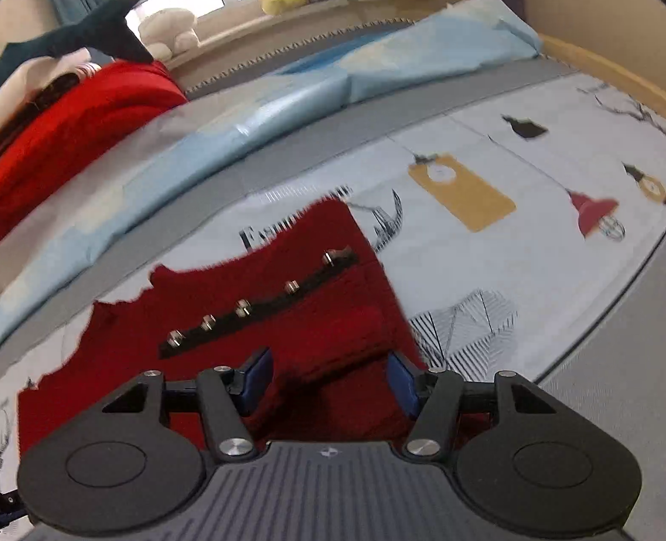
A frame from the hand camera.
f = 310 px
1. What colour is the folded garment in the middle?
Dark red
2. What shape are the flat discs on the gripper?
Round
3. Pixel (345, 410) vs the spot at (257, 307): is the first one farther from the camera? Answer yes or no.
no
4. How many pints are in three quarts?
6 pints
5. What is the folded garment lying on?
The folded garment is lying on a white printed sheet.
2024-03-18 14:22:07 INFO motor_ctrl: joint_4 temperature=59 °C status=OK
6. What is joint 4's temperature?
Joint 4's temperature is 59 °C.
